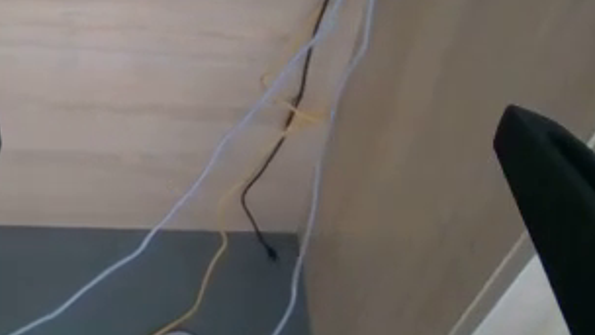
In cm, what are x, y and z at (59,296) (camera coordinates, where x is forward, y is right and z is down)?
(116.4, -43.4, 24.0)

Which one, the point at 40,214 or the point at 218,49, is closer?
the point at 218,49

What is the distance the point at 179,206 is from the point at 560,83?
83.8cm

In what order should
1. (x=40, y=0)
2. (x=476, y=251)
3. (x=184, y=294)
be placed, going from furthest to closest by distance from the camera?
(x=184, y=294) → (x=40, y=0) → (x=476, y=251)

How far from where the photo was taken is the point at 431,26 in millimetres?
761

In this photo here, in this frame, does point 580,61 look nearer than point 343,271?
Yes

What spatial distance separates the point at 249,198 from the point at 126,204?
235 mm

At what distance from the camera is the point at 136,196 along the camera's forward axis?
1.219m

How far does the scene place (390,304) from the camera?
853mm

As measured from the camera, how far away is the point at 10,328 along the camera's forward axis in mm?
1115

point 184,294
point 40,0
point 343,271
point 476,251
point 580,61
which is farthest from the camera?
point 184,294

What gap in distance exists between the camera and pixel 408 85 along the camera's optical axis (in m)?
0.817

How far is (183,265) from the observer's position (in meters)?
1.243

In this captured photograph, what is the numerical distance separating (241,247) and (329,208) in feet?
0.827

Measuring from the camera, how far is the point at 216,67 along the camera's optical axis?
101.7cm

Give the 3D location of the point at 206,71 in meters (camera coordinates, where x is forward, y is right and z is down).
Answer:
(1.022, -0.143, -0.146)

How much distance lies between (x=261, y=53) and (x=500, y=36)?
1.480 feet

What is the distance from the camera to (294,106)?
3.570ft

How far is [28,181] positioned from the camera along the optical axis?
3.801ft

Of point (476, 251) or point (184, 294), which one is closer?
point (476, 251)

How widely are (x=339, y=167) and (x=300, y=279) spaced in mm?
295

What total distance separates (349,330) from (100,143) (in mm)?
511

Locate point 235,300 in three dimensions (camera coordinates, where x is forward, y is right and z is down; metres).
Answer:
(1.222, -0.116, 0.251)
